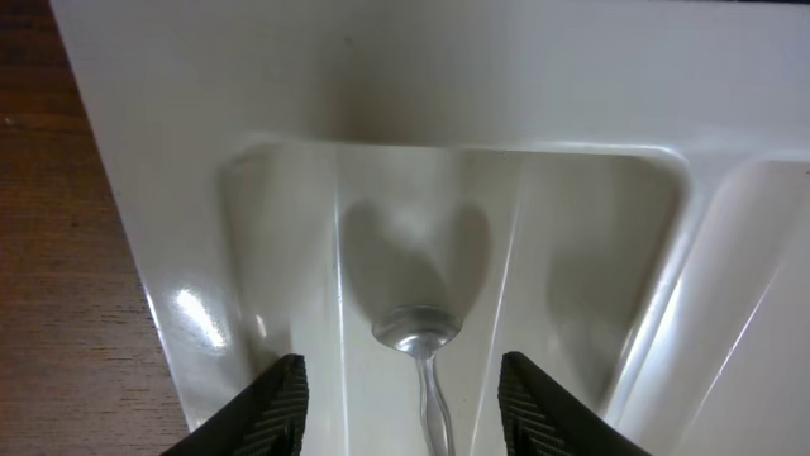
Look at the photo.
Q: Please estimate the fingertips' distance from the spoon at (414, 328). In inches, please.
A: about 1.4in
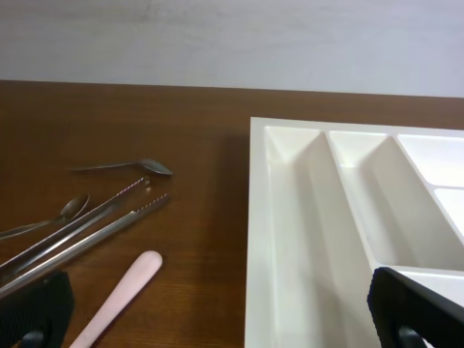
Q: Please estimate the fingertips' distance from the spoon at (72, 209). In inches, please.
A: about 11.4in
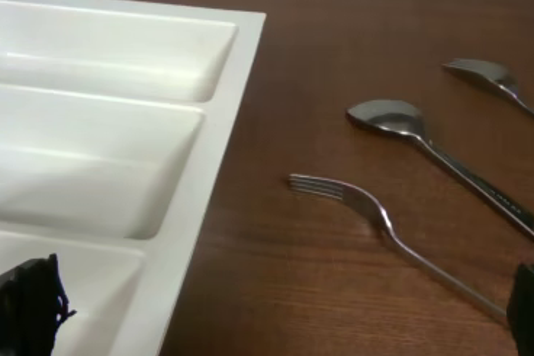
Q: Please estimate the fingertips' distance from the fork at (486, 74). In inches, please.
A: about 14.1in
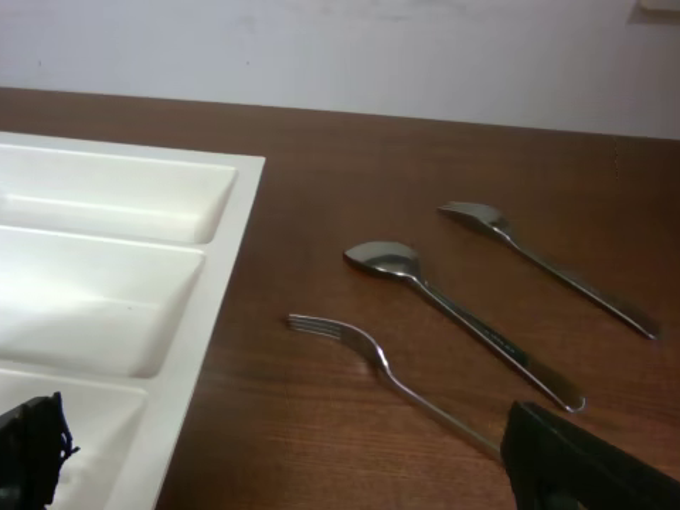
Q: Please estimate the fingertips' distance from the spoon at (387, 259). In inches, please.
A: about 10.7in
